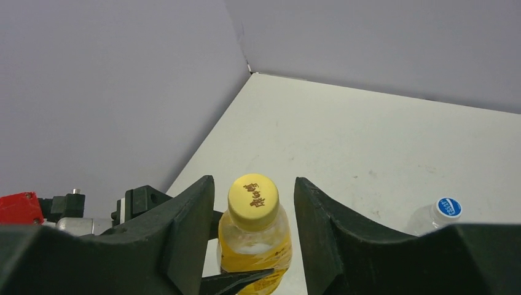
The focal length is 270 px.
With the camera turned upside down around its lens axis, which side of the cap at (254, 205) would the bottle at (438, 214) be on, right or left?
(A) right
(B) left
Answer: B
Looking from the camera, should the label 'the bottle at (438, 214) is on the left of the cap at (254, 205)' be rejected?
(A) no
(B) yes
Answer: B
